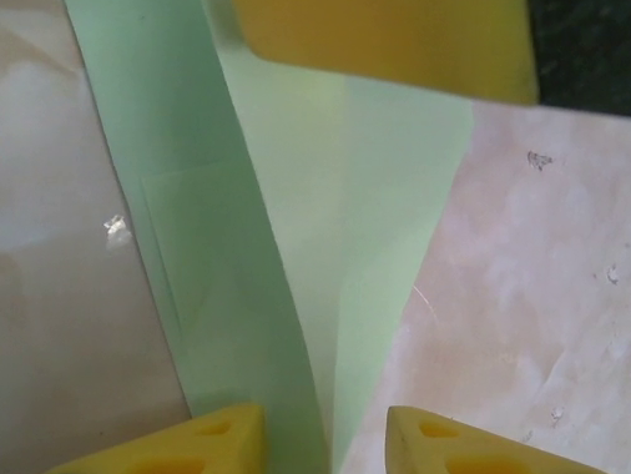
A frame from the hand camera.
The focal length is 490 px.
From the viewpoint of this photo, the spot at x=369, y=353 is 0.12 meters away.
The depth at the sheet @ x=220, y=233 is 0.10 meters.
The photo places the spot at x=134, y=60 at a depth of 0.09 meters.
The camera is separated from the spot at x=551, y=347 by 0.15 meters.
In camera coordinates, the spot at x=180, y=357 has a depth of 0.09 meters.
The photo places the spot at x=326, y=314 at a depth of 0.11 meters.
